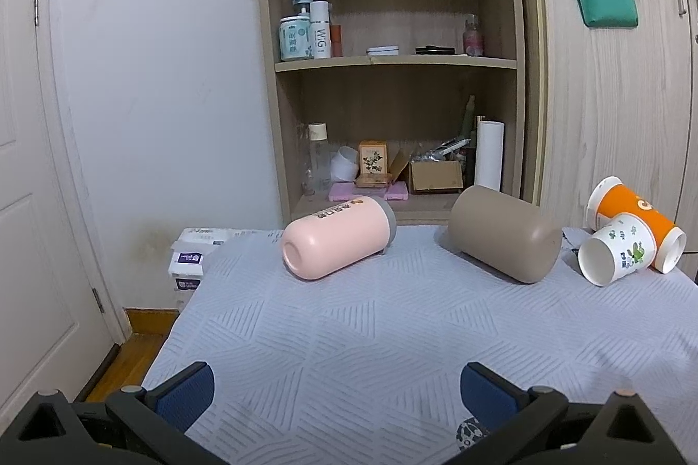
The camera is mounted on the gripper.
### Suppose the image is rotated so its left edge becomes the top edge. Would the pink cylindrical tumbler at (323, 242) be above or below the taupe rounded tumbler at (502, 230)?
above

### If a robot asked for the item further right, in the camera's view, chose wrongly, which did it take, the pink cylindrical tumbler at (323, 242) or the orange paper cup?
the pink cylindrical tumbler

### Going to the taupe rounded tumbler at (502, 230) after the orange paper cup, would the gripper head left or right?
left

